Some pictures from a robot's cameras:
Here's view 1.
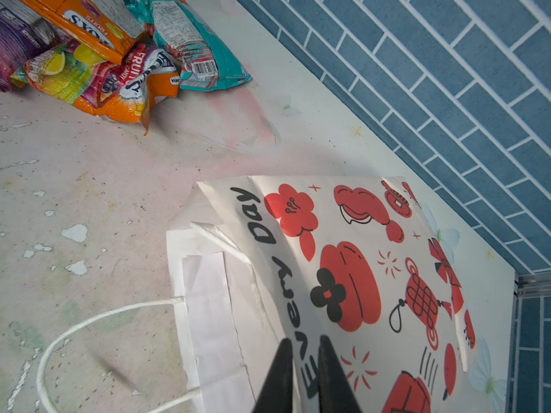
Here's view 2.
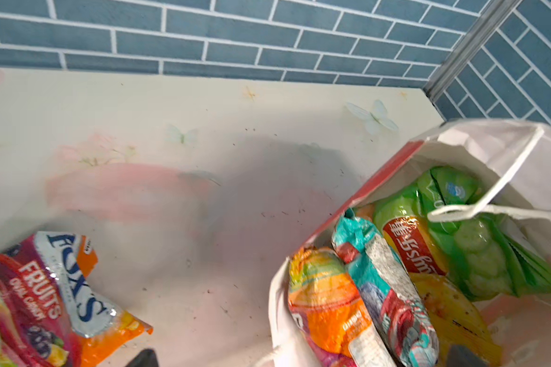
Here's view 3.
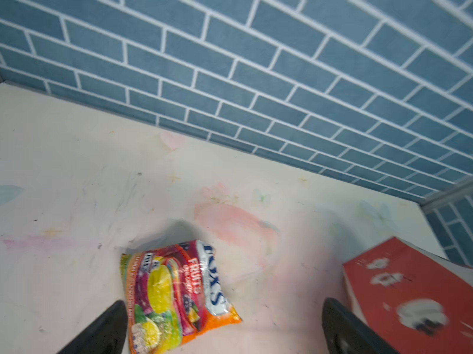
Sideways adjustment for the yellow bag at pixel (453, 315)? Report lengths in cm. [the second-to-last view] right 13
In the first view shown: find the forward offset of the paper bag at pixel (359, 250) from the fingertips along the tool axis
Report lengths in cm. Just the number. 9
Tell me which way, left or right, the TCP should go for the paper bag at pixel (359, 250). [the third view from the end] right
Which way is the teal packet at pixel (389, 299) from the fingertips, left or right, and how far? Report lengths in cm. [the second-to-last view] right 7
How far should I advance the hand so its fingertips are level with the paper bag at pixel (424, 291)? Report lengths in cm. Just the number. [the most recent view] 10
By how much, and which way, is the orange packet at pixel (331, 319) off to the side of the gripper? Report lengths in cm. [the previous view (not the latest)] right 2
